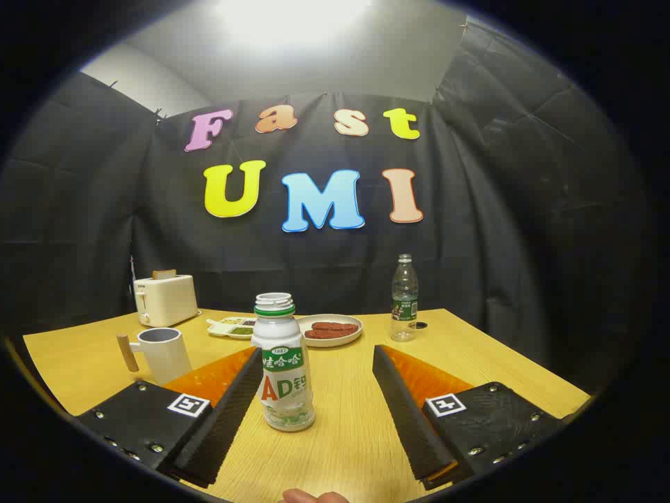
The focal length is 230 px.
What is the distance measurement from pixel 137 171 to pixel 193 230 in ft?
1.892

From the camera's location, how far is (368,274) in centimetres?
89.2

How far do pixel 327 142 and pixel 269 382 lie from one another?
103.0cm

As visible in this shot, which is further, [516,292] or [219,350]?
[516,292]

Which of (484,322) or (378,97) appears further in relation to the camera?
(378,97)

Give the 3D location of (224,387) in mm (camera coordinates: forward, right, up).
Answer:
(82, -52, -75)

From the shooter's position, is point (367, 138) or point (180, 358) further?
point (367, 138)

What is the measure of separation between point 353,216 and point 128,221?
109.2 centimetres

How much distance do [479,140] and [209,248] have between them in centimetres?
137.0

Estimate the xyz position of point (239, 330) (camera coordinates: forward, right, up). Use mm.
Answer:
(497, -235, -223)

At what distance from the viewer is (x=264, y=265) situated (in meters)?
0.869

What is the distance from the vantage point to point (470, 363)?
12.00 inches

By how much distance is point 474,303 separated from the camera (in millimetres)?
818

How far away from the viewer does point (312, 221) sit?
894mm

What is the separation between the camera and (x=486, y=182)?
836 mm

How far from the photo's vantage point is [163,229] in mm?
843

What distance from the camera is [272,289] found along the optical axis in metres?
0.863

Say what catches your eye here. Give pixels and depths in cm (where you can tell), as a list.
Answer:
- white cup [163, 353]: 21.6 cm
- pale wooden table [359, 433]
- small white bottle [285, 367]: 17.2 cm
- toaster [165, 299]: 50.3 cm
- small tray [232, 327]: 52.0 cm
- small dark disc [421, 325]: 56.5 cm
